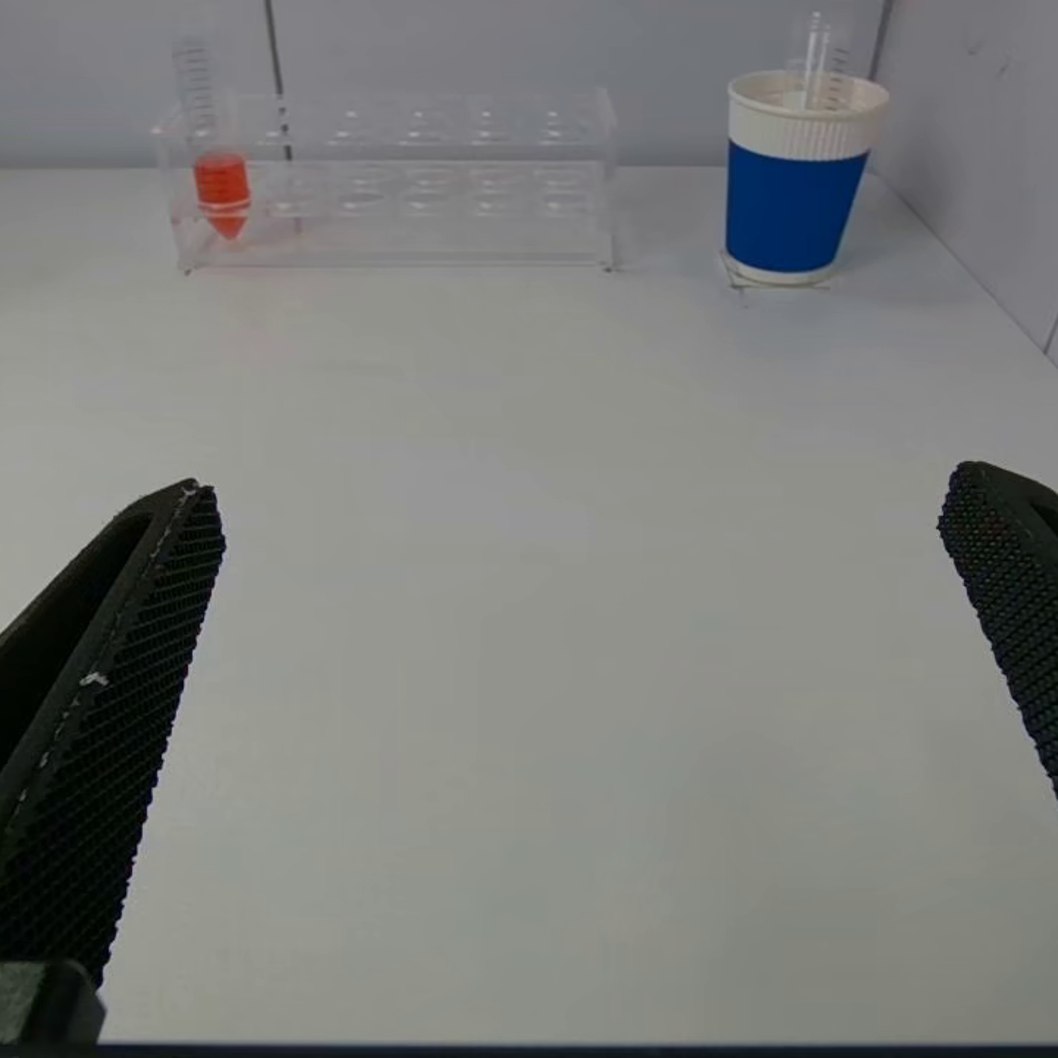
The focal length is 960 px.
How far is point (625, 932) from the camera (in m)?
0.23
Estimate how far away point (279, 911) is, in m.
0.23
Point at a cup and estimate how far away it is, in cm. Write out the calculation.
Location: (798, 144)
Edge pixels: (803, 283), (808, 107)
Apparent size = √((808 − 803)² + (283 − 107)²) = 176 px
True size ≈ 8.8 cm
Distance from the camera = focal length × true size ÷ apparent size = 960 × 8.8 ÷ 176 = 48.0 cm
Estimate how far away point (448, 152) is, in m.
0.67
